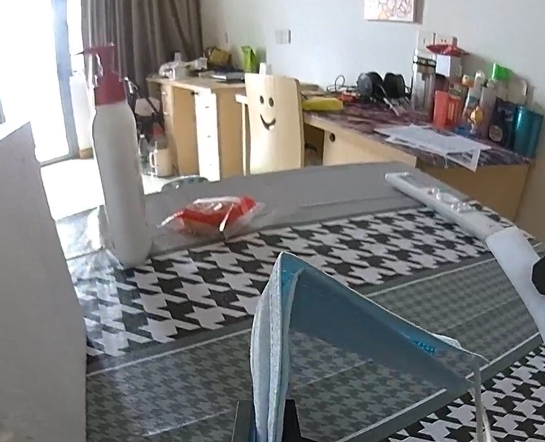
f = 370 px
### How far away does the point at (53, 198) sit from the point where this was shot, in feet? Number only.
8.3

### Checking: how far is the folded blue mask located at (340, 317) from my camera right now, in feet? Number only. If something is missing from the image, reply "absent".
0.4

